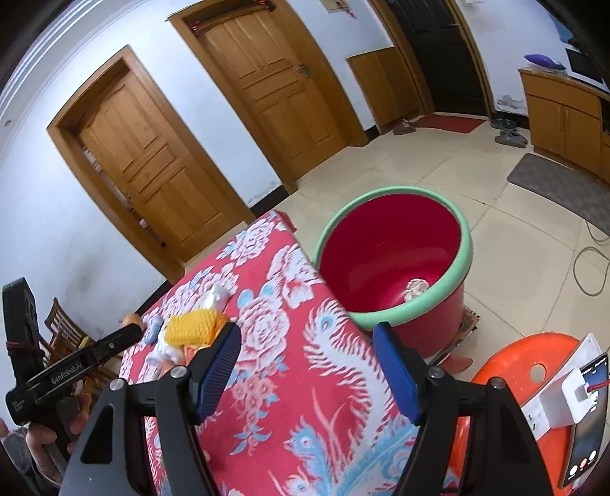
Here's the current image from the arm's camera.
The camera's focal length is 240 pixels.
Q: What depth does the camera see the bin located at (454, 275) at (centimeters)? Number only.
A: 21.2
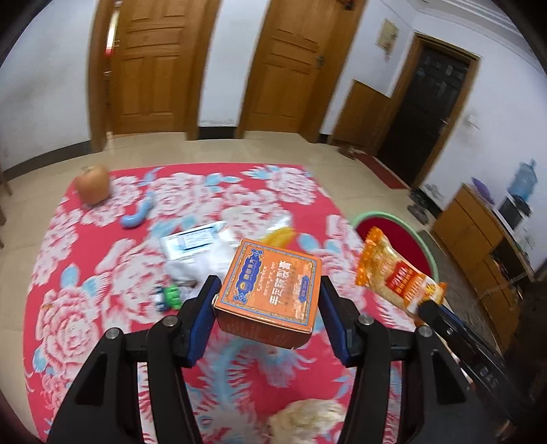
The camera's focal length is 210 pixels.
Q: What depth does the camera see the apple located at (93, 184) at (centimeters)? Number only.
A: 23.7
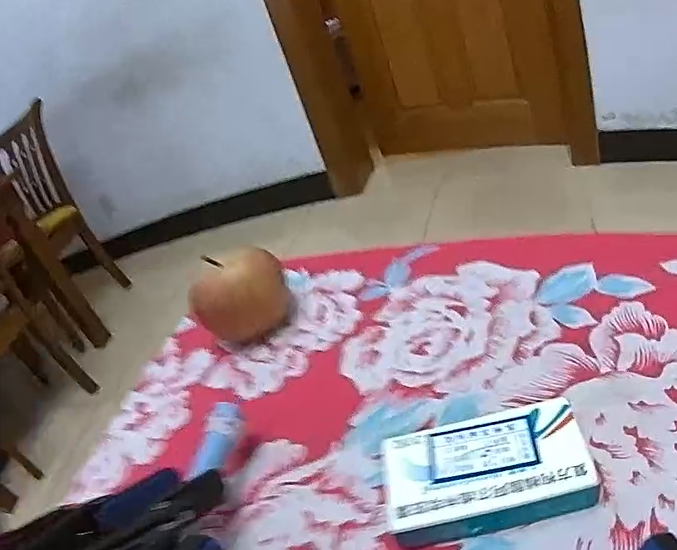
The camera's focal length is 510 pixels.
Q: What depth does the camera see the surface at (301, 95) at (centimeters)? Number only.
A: 179.0
